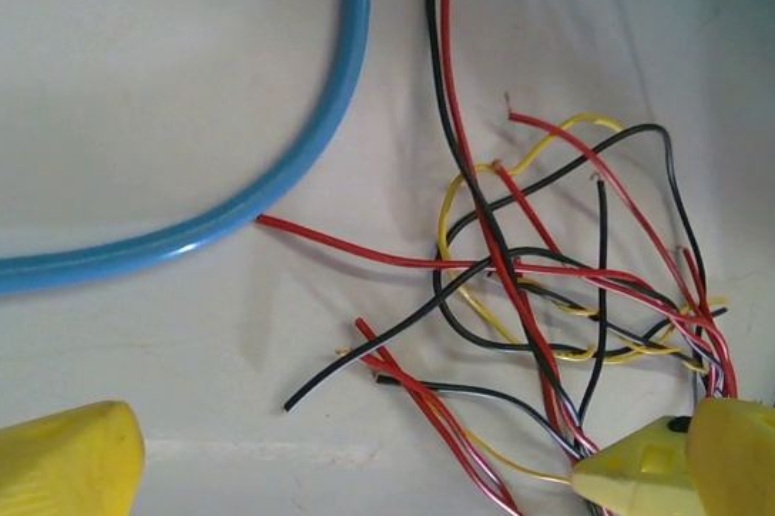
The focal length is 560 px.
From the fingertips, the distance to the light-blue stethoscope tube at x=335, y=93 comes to 116 millimetres.
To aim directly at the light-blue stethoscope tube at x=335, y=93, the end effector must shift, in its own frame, up.
